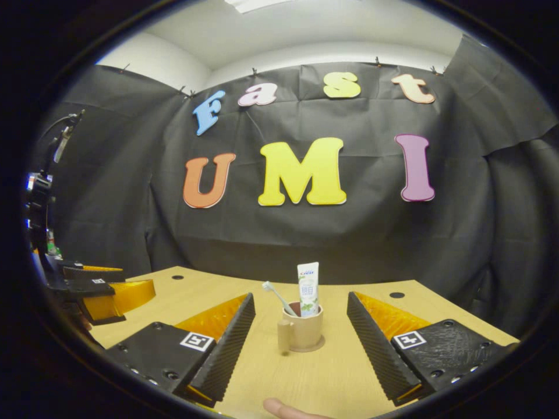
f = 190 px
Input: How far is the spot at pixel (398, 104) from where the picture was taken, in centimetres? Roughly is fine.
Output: ~61 centimetres
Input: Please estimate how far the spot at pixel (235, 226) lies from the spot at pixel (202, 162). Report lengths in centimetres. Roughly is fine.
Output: ~48 centimetres
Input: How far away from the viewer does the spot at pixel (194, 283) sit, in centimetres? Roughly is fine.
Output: ~65 centimetres
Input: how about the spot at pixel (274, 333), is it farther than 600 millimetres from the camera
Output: No
